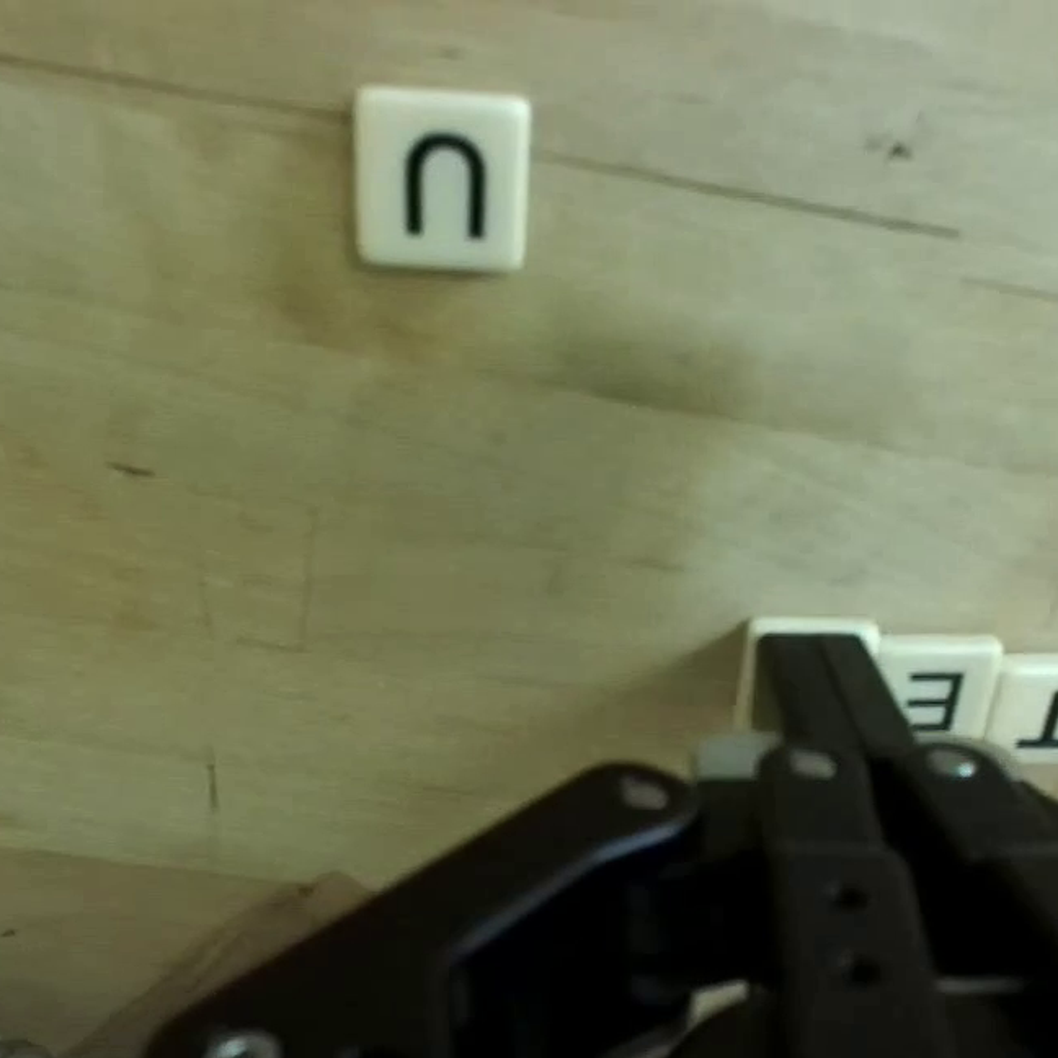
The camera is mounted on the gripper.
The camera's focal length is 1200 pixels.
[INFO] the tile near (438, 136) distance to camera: 5.1 in
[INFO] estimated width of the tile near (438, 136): 0.7 in
